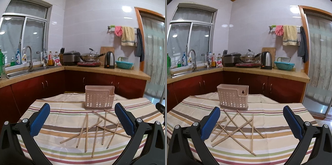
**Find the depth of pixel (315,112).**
1.033 m.

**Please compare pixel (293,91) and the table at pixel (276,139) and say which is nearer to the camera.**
The table at pixel (276,139).

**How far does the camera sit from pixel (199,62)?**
1.391 m.

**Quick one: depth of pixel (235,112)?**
0.432 m.

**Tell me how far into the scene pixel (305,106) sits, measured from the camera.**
1.234 m.

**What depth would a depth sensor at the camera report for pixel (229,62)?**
1.236 m.

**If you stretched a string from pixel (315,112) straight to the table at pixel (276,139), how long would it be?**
1.464 m.

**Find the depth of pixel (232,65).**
1.247 m.

